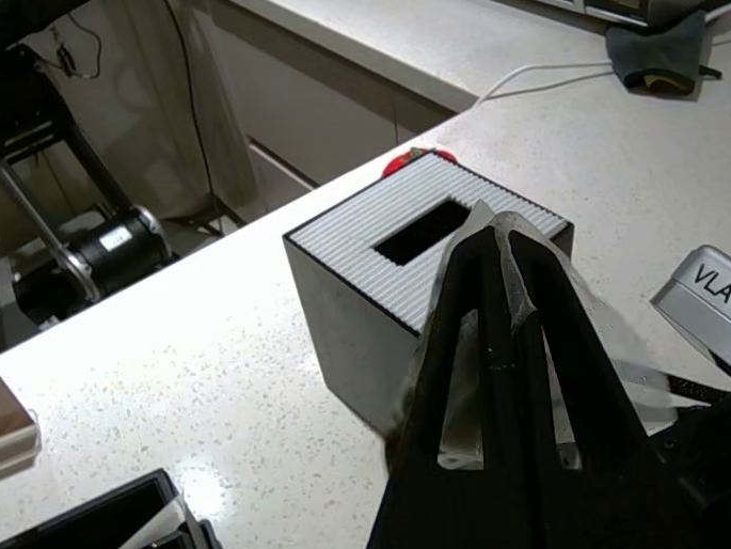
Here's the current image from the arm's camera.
<question>In terms of distance to the camera, which is greater: the grey tissue box @ x=411, y=250 or the surface at x=15, y=93? Answer in a sentence.</question>
<answer>Of the grey tissue box @ x=411, y=250 and the surface at x=15, y=93, the one with the larger depth is the surface at x=15, y=93.</answer>
<question>Distance from camera: which is greater, the surface at x=202, y=486 or the surface at x=130, y=52? Answer in a sentence.</question>
<answer>Out of the surface at x=202, y=486 and the surface at x=130, y=52, the one further from the camera is the surface at x=130, y=52.</answer>
<question>checking depth order, the surface at x=435, y=193 or the surface at x=36, y=281 nearer the camera? Answer in a sentence.</question>
<answer>Depth-wise, of the surface at x=435, y=193 and the surface at x=36, y=281, the nearer is the surface at x=435, y=193.</answer>
<question>the depth at the surface at x=43, y=30? Report lengths in cm. Answer in a sentence.</question>
<answer>Measured from the camera, the surface at x=43, y=30 is 149.8 centimetres away.</answer>
<question>Range to the surface at x=382, y=403? Report lengths in cm. Answer in a sentence.</question>
<answer>In camera coordinates, the surface at x=382, y=403 has a depth of 47.1 centimetres.</answer>
